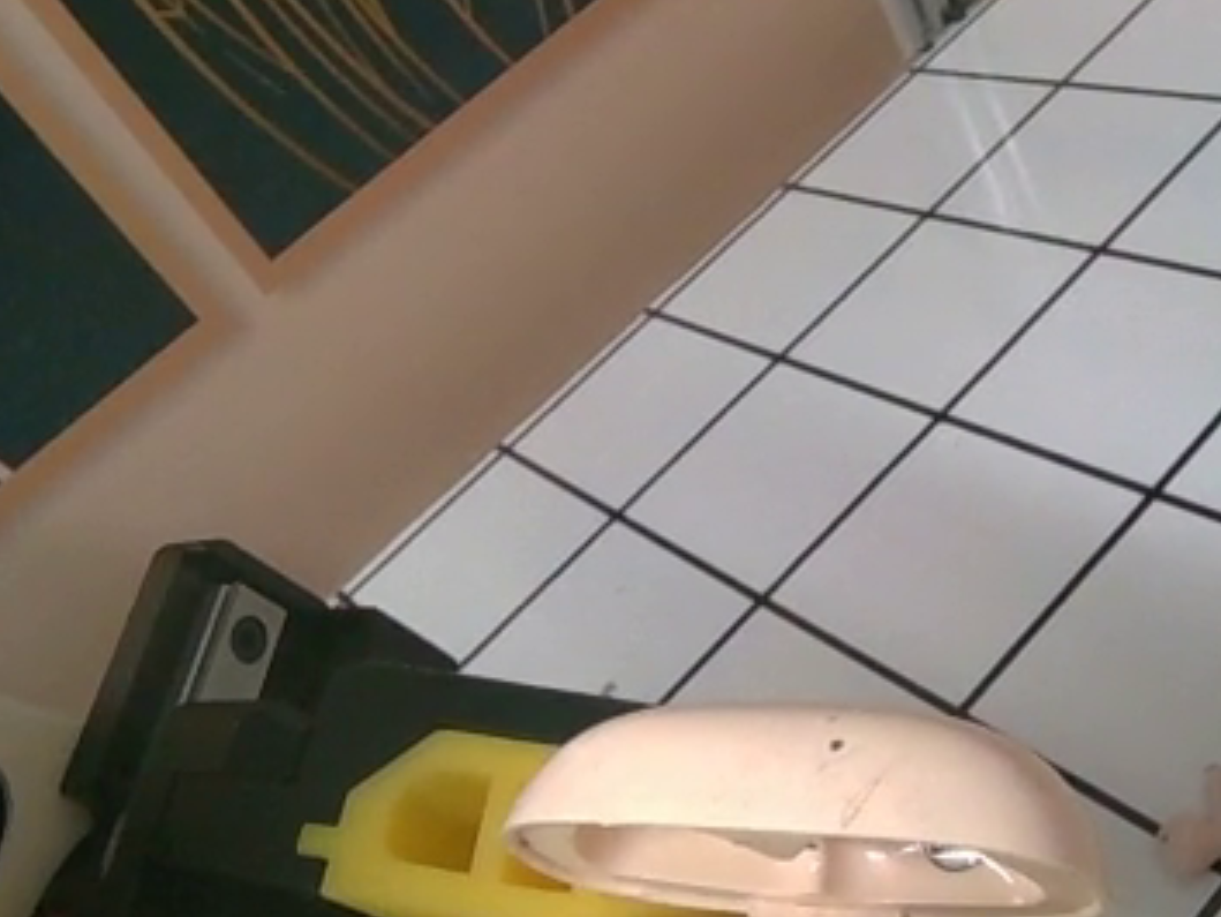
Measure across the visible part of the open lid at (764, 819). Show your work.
Real span ≈ 4.9 cm
Edges: (514, 804), (1094, 841)
Span in the image = sqrt((1094 - 514)^2 + (841 - 804)^2) = 581 px
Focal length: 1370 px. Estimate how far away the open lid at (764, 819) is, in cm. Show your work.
Distance = focal length * real span / span in the image = 1370 * 4.9 / 581 = 11.6 cm
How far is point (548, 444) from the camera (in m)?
0.63
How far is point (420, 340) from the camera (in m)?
0.69
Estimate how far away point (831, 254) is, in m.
0.64
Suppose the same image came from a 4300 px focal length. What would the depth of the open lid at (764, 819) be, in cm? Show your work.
Distance = focal length * real span / span in the image = 4300 * 4.9 / 581 = 36.3 cm
